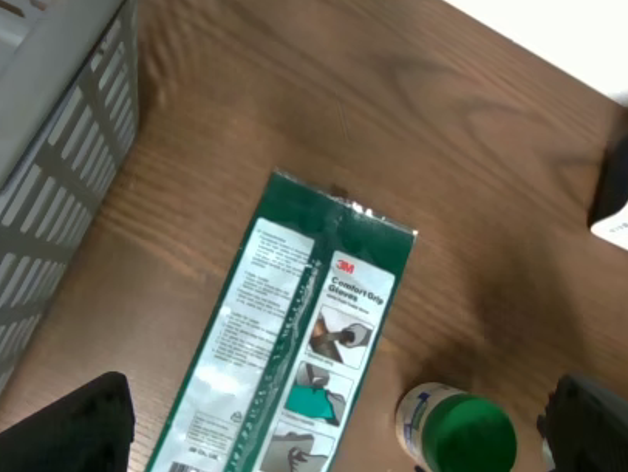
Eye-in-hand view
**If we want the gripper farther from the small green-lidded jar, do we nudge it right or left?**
left

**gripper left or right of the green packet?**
right

